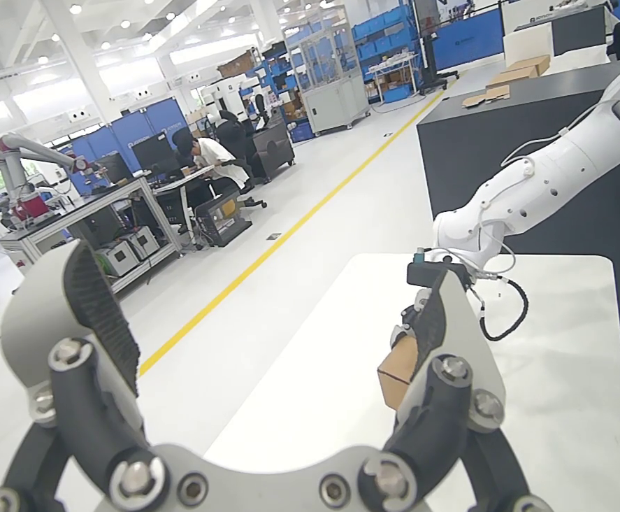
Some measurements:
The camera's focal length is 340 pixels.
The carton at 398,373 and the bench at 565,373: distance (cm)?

Straight line: 28.6 centimetres.

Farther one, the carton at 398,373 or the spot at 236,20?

The more distant is the spot at 236,20.

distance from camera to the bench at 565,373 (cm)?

The camera is 55.3 centimetres from the bench at 565,373.

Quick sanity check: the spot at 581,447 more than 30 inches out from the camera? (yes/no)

No

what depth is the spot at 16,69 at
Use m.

About 5.552 metres.

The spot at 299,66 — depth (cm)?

Looks like 542.6 centimetres.

